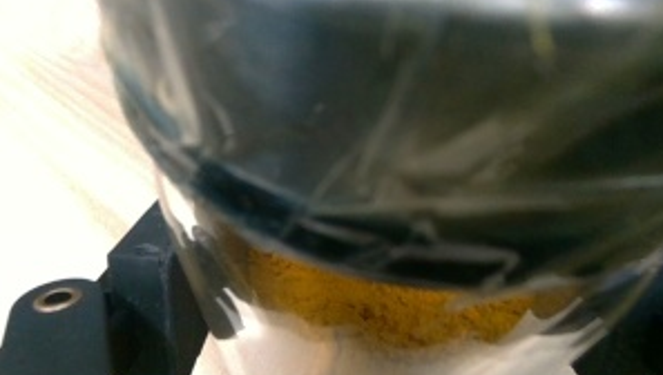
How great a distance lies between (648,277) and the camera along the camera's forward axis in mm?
71

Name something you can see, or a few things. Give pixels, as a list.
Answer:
- orange-yellow powder band (380, 306)
- jar (436, 128)

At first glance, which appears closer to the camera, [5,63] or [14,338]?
[14,338]

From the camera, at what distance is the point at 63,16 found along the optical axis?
0.264 meters

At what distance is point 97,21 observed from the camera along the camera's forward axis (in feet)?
0.863

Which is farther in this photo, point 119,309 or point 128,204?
point 128,204

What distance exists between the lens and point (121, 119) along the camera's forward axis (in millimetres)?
220

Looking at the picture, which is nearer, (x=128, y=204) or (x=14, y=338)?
(x=14, y=338)

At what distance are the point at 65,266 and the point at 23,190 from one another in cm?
4.3

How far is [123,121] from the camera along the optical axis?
219mm

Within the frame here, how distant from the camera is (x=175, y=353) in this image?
0.241 ft

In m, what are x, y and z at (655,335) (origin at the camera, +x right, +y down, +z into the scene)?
(0.048, 0.022, 0.073)

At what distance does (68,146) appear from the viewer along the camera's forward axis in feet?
0.682

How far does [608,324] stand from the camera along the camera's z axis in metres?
0.072

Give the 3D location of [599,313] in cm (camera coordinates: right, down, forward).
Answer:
(3.9, 1.8, 7.1)

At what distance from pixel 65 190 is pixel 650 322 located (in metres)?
0.197
